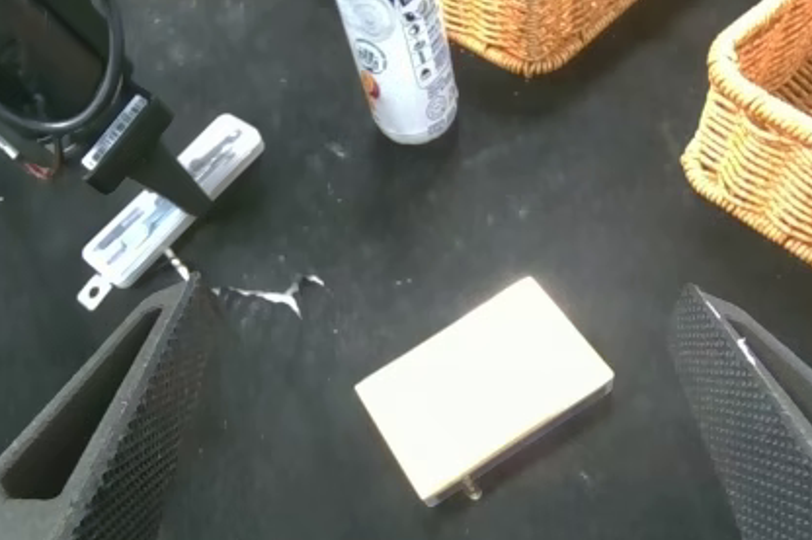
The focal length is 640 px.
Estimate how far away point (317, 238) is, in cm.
35.6
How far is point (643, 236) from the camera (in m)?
0.310
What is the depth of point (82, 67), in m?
0.272
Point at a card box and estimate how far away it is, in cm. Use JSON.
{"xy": [485, 386], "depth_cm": 27.7}
